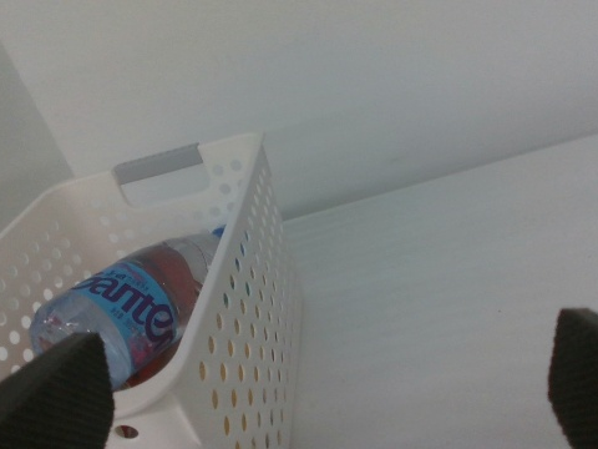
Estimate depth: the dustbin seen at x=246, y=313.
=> 0.297 metres
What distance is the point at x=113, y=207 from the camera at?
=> 0.448 metres
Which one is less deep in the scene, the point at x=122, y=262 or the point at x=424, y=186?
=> the point at x=122, y=262
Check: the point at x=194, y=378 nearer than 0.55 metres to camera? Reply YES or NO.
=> YES
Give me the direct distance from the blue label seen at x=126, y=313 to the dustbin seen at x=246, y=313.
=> 0.082 metres
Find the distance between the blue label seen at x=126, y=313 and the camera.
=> 0.334 metres
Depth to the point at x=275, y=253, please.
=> 0.392 metres
